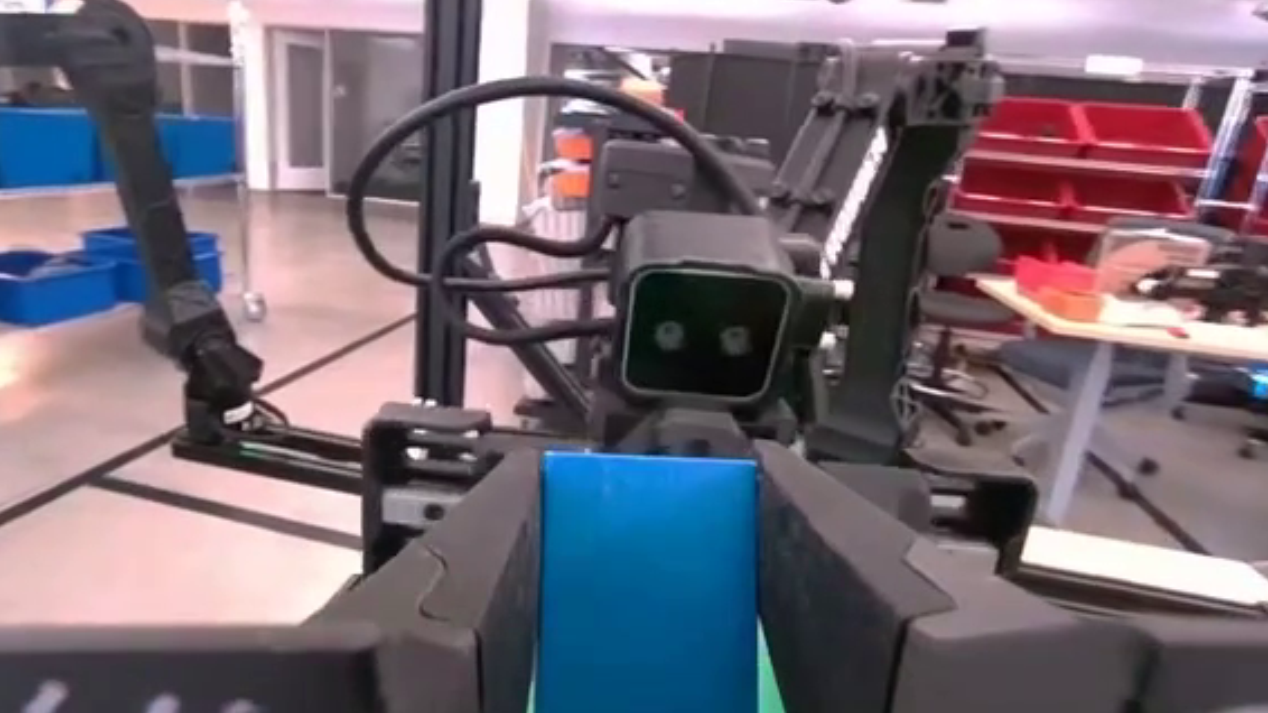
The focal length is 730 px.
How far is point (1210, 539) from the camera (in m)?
2.228
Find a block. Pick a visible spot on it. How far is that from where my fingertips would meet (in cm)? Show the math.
Where the fingertips would meet: at (630, 475), depth ≈ 10.9 cm
Block: at (641, 597), depth ≈ 9.1 cm
Ahead = object depth - fingertip depth = 9.1 - 10.9 = -1.8 cm
Right of the fingertips ≈ 0.0 cm
Down from the fingertips ≈ 1.2 cm
Distance = √(ahead² + right² + down²) = √((-1.8)² + 0.0² + 1.2²) = 2.2 cm
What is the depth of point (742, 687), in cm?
8.8
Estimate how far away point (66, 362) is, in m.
3.312
